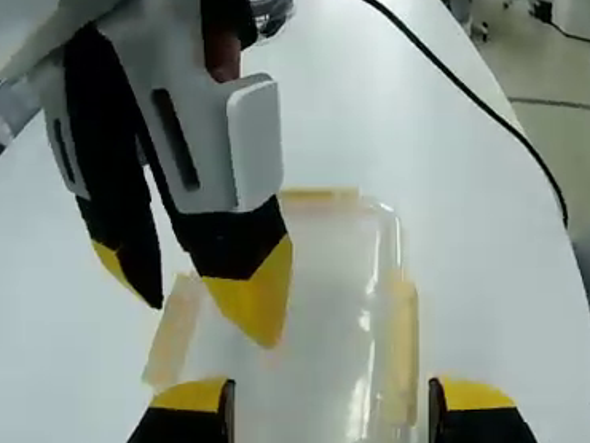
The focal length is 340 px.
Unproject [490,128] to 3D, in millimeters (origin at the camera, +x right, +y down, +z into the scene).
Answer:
(204, -101, 306)

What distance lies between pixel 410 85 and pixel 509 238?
253mm

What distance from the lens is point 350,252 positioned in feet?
0.81

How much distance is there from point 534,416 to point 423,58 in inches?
18.53

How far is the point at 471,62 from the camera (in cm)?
40.7

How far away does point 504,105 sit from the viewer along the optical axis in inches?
12.95

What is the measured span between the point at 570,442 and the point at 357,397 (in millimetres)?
140

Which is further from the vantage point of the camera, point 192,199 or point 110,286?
point 110,286

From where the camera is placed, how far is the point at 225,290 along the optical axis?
0.351ft

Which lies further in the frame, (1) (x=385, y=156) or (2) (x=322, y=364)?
(1) (x=385, y=156)

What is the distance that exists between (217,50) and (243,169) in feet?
0.10

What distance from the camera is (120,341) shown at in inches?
9.56

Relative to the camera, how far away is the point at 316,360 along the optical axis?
201 mm

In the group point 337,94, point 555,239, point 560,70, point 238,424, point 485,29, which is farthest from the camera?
point 485,29

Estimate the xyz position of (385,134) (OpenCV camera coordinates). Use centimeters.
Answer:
(9.1, -9.0, 33.1)

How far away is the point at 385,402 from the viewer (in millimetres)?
174

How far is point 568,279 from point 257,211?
0.23 meters

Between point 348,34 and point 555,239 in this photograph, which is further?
point 348,34

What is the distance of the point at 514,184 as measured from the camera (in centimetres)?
25.4

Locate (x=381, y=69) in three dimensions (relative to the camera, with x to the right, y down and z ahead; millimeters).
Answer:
(115, -214, 428)

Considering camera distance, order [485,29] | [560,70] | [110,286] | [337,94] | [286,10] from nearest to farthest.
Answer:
[110,286] < [337,94] < [286,10] < [560,70] < [485,29]

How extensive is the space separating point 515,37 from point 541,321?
3109 mm

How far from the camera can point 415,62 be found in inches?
16.78
